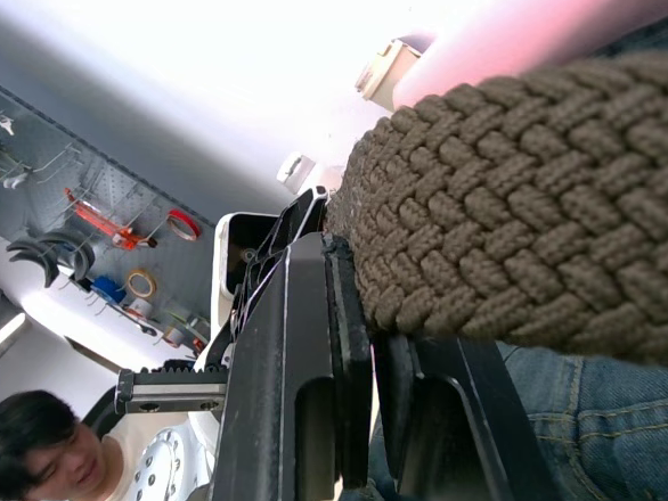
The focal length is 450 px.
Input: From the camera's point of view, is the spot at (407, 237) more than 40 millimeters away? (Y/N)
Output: Y
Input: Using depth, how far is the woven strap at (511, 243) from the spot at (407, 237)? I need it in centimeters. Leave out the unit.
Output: 1.3
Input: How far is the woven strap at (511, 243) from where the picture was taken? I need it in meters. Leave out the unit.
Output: 0.057
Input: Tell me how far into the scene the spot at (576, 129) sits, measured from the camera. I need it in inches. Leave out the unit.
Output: 2.2
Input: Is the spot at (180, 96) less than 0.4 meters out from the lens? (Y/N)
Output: N
